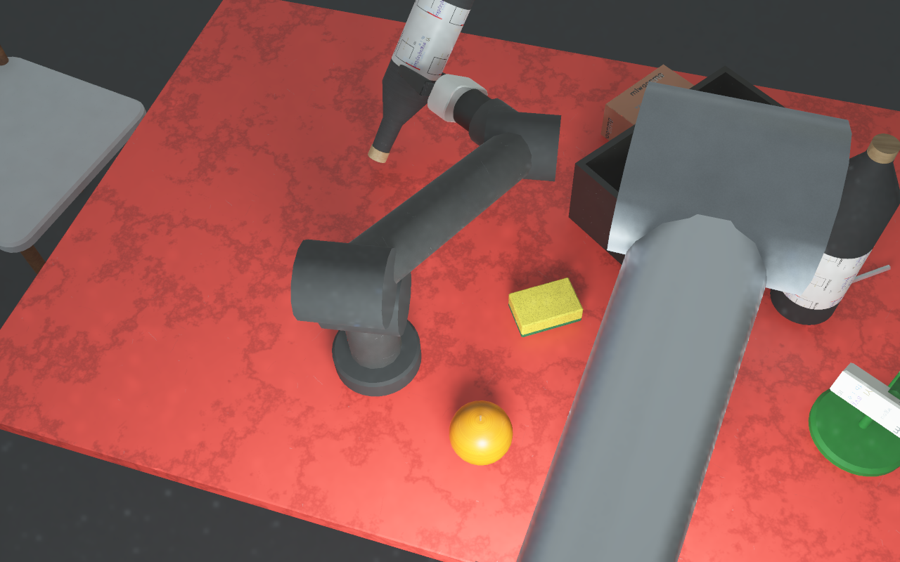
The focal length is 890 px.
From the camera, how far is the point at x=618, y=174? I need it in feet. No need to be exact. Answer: 4
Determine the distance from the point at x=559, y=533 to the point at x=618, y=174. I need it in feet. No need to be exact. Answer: 3
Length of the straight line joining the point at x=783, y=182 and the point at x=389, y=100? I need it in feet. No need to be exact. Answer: 3
